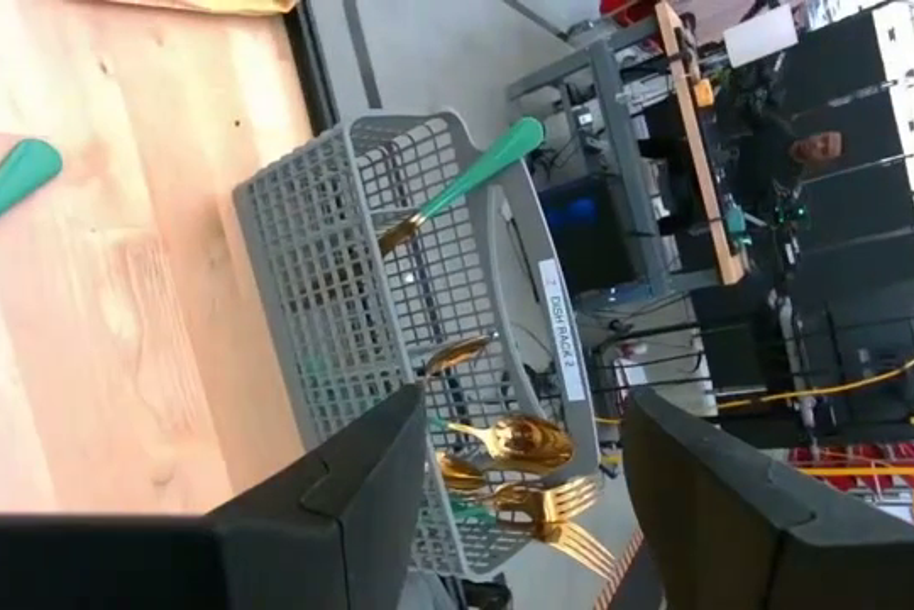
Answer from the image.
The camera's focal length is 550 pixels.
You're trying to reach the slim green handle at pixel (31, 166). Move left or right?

Left.

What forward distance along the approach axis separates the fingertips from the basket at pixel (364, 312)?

~9.6 in.

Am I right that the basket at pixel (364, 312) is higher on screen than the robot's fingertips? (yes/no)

Yes.

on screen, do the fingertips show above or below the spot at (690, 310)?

Below.

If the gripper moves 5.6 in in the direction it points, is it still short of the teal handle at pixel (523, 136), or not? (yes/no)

Yes.

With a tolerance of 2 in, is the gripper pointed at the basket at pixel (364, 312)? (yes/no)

No.

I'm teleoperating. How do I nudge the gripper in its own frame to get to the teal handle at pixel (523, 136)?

0.9 in right, then 1.4 in up, then 11.1 in forward.

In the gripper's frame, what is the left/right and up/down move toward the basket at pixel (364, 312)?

3.3 in left, then 2.9 in down.

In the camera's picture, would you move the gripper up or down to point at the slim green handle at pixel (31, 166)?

Up.

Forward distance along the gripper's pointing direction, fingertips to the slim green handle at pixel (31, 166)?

~8.8 in.

